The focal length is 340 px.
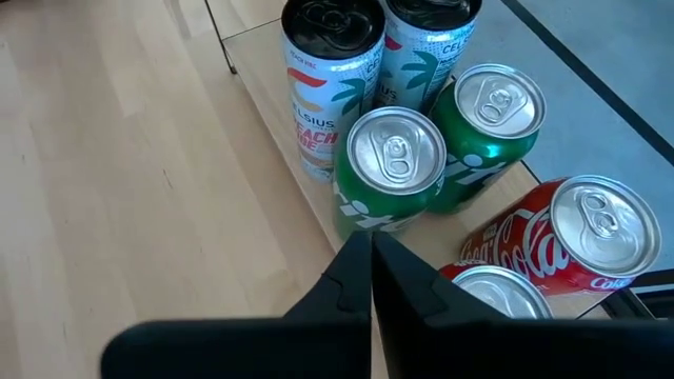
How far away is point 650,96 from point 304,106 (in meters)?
1.83

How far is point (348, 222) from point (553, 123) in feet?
4.71

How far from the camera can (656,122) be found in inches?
53.77

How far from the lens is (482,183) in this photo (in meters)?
0.23

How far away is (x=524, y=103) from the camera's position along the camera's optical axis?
20.1 centimetres

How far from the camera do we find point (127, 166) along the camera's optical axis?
36.3 centimetres

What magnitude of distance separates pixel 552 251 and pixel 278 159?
10.61 inches

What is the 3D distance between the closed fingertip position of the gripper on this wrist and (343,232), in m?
0.16

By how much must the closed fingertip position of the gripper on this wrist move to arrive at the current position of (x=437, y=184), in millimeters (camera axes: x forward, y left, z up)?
(77, -45, 21)

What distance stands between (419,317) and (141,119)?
414mm

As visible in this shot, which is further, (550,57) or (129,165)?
(550,57)

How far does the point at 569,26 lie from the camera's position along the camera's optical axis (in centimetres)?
156.0

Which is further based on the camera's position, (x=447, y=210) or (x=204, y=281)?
(x=204, y=281)

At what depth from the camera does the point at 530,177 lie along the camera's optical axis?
323 millimetres

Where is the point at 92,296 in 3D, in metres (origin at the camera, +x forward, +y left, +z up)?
(0.312, 0.225, -0.099)

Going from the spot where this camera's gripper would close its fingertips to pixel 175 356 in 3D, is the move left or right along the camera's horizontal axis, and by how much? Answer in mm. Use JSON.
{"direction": "left", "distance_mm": 28}

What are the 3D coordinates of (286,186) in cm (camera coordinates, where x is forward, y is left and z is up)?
(35.9, 5.1, 0.3)

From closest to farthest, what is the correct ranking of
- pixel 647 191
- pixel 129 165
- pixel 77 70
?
pixel 129 165 < pixel 77 70 < pixel 647 191

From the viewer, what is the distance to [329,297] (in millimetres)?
65

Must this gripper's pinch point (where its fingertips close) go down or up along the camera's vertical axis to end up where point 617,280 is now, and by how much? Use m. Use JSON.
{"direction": "down", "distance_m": 0.026}

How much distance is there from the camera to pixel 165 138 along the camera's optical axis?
1.239 ft

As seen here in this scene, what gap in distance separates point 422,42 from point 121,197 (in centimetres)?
32.7

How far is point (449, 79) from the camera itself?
9.20 inches

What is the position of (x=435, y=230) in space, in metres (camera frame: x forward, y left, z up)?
(0.296, -0.086, -0.035)

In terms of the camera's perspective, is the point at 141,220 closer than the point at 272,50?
Yes

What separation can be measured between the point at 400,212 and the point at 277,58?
253 millimetres

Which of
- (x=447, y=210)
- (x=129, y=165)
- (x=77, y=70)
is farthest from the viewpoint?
(x=77, y=70)
